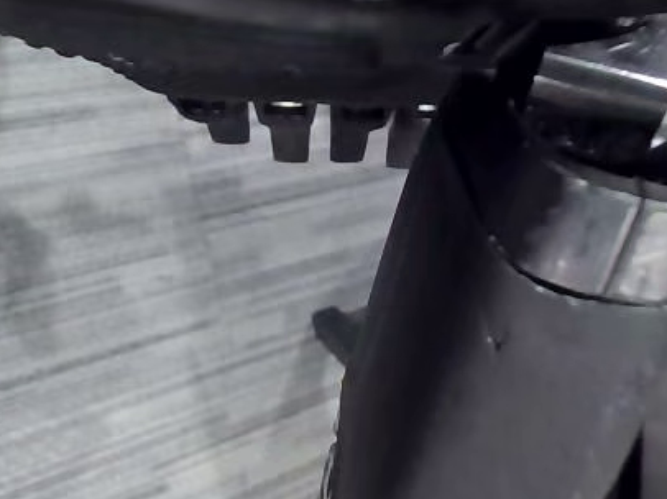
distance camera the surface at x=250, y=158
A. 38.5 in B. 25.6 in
B.
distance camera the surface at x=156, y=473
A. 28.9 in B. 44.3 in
A.
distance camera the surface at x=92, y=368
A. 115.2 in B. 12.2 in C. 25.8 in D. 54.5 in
C.
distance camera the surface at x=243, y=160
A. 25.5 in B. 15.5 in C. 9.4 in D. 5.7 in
A.
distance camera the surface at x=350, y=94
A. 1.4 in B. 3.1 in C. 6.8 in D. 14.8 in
B.
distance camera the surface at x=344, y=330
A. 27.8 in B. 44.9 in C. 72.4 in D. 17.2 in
A.
